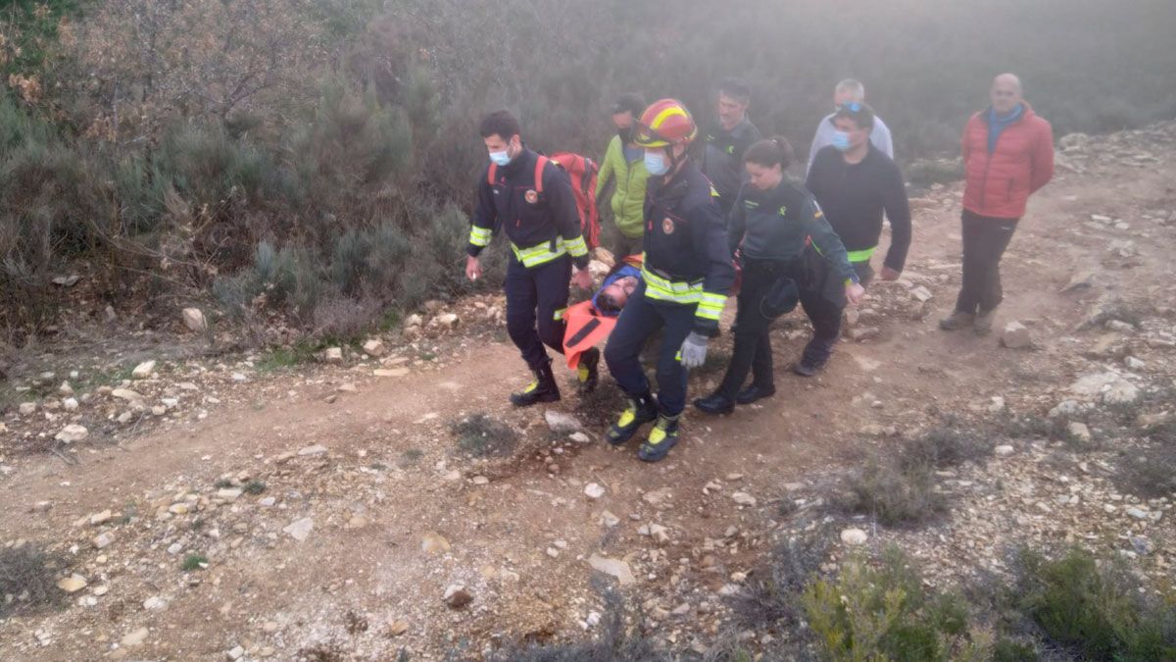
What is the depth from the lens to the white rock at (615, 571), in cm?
383.4
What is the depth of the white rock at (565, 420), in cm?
490.6
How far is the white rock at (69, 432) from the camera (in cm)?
455.1
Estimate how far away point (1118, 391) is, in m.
5.004
